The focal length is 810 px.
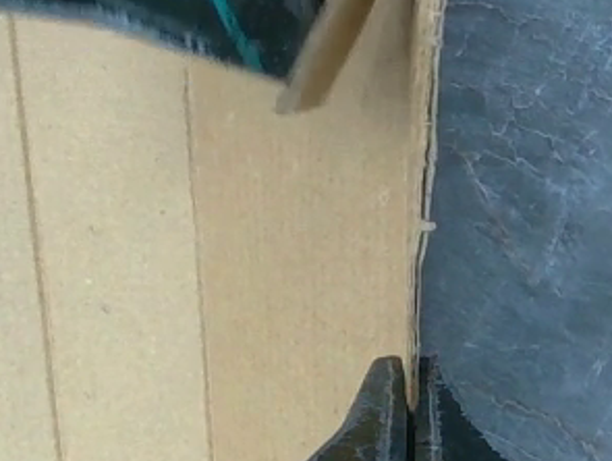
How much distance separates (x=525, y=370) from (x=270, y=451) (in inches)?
3.36

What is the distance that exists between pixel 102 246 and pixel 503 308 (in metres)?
0.123

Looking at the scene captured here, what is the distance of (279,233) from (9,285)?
3.14 inches

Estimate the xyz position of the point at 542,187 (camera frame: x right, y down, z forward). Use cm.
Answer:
(7.6, -1.4, 25.3)

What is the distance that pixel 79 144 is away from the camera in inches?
9.54

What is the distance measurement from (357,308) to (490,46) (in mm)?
92

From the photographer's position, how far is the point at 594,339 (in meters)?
0.254

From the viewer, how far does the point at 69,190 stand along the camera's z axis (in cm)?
24.4

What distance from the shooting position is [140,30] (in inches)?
4.64

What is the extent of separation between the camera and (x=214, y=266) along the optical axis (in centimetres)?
24.2

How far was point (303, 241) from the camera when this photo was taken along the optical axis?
239mm

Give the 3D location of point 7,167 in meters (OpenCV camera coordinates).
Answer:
(-0.083, -0.017, 0.245)

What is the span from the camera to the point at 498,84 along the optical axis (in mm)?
253

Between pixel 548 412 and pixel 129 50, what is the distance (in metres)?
0.169

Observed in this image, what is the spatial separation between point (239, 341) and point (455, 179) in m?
0.083

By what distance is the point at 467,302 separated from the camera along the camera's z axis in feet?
0.839

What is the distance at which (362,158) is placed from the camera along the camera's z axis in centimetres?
23.6

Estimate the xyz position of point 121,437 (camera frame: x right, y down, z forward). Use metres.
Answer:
(-0.055, 0.062, 0.250)
